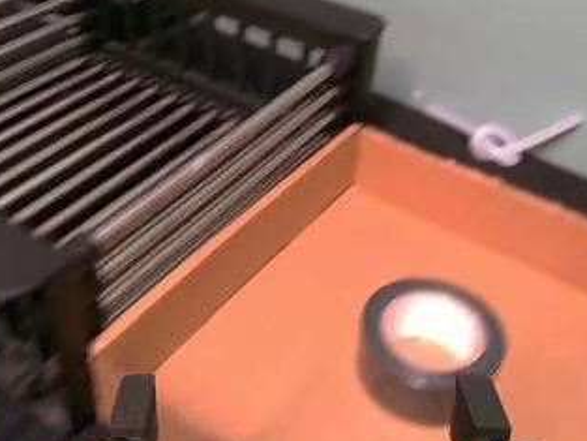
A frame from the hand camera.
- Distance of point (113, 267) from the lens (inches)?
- Point (113, 267) sits about 10.8 inches away.
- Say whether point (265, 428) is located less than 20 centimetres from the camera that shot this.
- no
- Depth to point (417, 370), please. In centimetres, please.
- Maybe 29.0 centimetres.
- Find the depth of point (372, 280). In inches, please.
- Close to 14.4 inches.
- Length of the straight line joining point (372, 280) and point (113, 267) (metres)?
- 0.139 metres or so.
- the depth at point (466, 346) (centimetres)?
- Point (466, 346) sits about 31.7 centimetres away.
